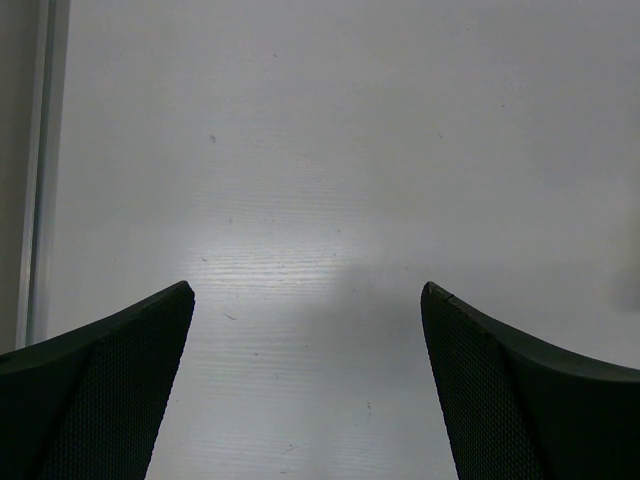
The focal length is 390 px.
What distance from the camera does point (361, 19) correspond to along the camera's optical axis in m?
0.382

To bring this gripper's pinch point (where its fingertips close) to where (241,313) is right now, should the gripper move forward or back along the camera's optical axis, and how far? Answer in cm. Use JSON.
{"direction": "forward", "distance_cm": 20.9}

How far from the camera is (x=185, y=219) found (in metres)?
0.370

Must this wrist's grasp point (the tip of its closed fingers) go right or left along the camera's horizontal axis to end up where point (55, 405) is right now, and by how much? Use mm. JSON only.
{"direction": "left", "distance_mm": 43}

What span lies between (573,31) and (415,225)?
0.241 m

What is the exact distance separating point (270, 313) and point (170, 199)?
0.145 metres

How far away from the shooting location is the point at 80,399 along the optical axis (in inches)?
3.13

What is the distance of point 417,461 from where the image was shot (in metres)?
0.336

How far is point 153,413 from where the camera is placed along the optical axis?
0.373 feet

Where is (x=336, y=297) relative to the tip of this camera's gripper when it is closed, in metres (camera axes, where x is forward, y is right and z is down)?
(0.206, 0.021, 0.032)

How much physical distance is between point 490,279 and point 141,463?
31.6 centimetres

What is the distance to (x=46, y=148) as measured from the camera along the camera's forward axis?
394 mm

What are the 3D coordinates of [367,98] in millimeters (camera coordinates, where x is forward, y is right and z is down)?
(373, 45, -138)

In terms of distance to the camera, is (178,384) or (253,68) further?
(253,68)

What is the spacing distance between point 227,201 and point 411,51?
22.8 cm

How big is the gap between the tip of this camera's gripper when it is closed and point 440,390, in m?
0.059

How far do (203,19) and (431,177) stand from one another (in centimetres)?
27.6

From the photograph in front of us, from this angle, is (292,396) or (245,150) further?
(245,150)

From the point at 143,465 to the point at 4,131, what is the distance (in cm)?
42.4

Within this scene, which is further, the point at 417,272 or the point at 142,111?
the point at 142,111

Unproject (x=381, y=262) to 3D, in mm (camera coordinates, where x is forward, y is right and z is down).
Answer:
(356, 56, 17)

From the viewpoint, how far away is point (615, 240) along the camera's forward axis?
1.136 ft

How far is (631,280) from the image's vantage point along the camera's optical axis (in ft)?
1.122

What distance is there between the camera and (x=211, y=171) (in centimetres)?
37.4

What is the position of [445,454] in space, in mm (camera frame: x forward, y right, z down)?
(336, 108, 182)
